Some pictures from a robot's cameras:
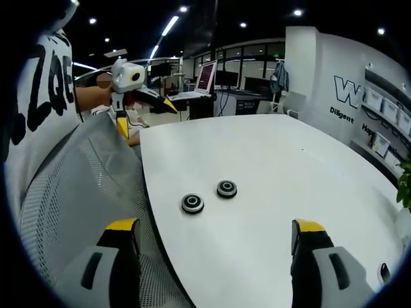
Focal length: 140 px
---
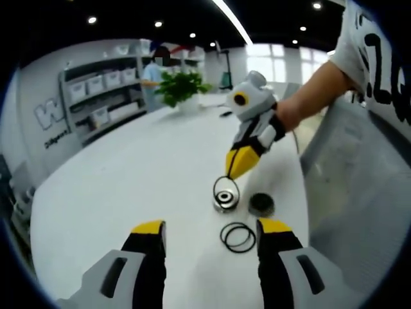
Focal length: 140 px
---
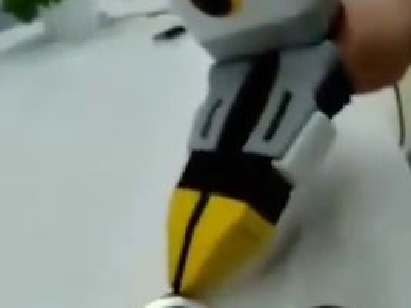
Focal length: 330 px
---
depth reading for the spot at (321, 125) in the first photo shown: 1575mm.
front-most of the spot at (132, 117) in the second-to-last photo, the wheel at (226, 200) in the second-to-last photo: The wheel at (226, 200) in the second-to-last photo.
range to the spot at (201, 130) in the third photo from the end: 584mm.
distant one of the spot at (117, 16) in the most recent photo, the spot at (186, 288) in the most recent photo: The spot at (117, 16) in the most recent photo.
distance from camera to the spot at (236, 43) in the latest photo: 155mm.
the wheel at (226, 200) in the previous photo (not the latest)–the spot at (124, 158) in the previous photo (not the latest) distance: 403mm.
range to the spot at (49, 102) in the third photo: 367mm.
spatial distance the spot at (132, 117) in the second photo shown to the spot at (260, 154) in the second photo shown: 2888mm.
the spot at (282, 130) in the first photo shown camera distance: 675mm.
